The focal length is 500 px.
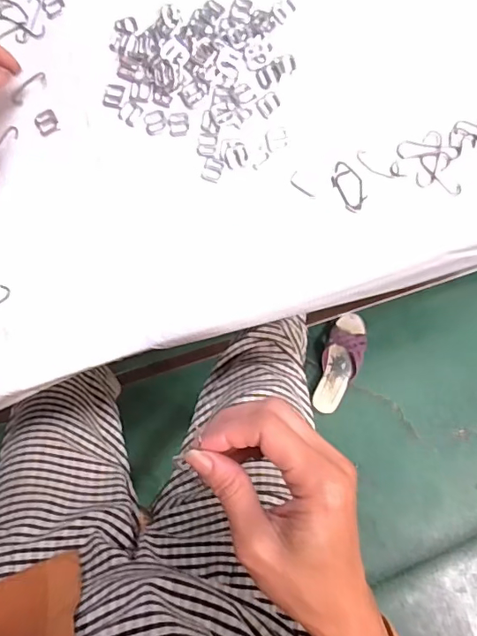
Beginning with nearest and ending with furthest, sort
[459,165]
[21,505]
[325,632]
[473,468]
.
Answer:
1. [325,632]
2. [459,165]
3. [21,505]
4. [473,468]

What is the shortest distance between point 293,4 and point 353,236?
18.6 centimetres

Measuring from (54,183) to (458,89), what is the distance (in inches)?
12.28

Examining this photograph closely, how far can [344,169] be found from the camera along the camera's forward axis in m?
0.365

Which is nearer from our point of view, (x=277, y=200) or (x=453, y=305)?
(x=277, y=200)

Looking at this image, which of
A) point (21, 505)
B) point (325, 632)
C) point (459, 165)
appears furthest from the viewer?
point (21, 505)

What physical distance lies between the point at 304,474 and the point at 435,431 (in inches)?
38.77

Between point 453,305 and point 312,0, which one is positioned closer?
point 312,0

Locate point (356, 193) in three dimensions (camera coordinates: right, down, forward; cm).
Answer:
(8.6, -9.1, 36.2)

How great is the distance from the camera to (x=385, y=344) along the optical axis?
110.2cm

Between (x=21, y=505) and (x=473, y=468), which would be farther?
(x=473, y=468)

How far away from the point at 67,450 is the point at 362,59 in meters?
0.449

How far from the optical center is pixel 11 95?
0.390m

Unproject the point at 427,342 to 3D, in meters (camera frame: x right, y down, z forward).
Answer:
(0.424, 0.054, 1.112)

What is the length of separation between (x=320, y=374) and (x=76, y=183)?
0.833 m

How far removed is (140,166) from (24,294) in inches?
5.18

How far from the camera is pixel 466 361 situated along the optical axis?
1112 mm

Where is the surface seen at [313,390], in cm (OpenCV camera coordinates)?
(16.9, 16.5, 112.7)

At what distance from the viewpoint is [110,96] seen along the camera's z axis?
1.264ft

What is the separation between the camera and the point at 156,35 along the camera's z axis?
1.252 ft

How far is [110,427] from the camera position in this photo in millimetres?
578

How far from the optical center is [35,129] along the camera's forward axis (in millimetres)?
387

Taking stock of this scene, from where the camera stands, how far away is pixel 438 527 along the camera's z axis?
1089mm
